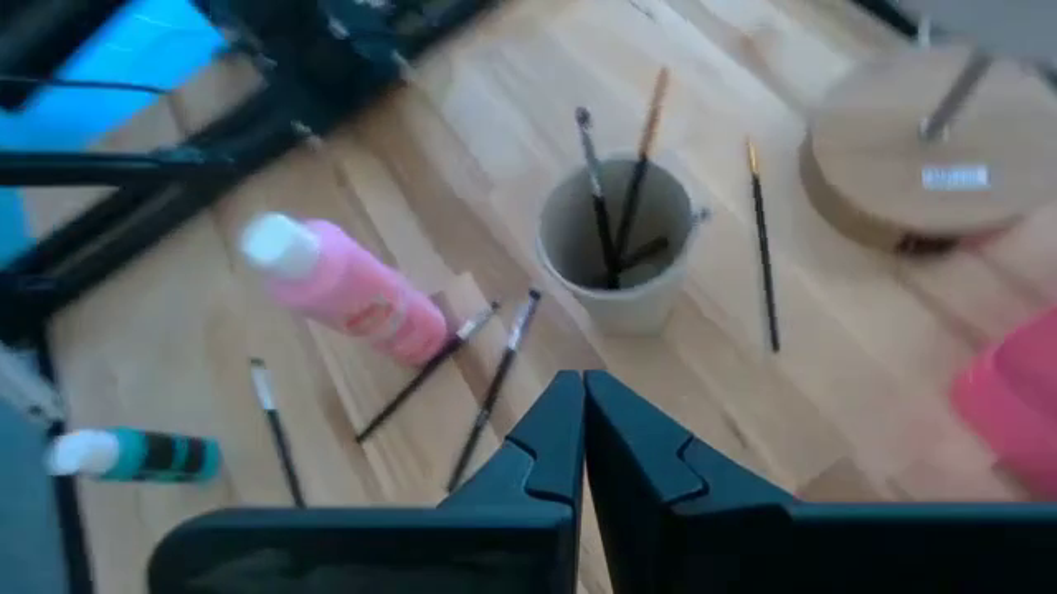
In image pixels, stepping by dx = x of the dark-handled paintbrush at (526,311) minus x of the pink bottle at (332,281) moves you which way, left or right?
right
Which side should I shove the pink bottle at (332,281) from, right or left, so it slides out of the frame across the closer side edge?
right
In a left-right flipped copy of this picture, which side would the white cap at (281,245) be on relative to the cup, left or right?
right
Suppose the white cap at (281,245) gets nudged to the left in the picture; would it end up more centred?
no
